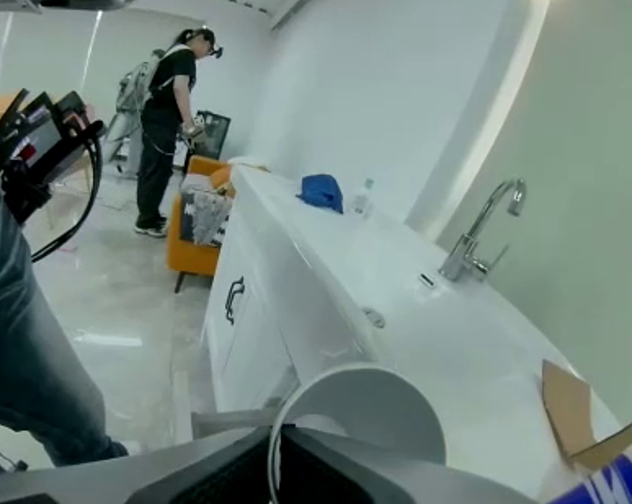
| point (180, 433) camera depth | 16.8 cm |
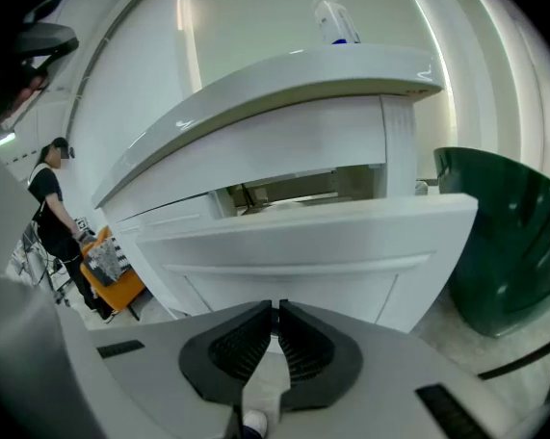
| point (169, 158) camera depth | 24.1 cm |
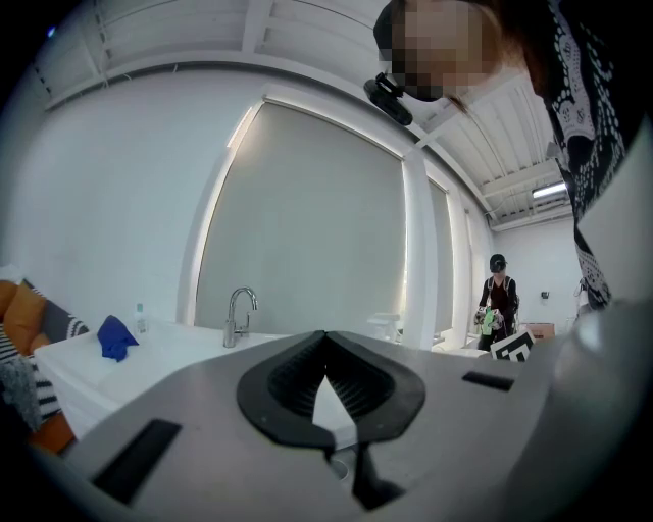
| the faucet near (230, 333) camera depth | 52.1 cm |
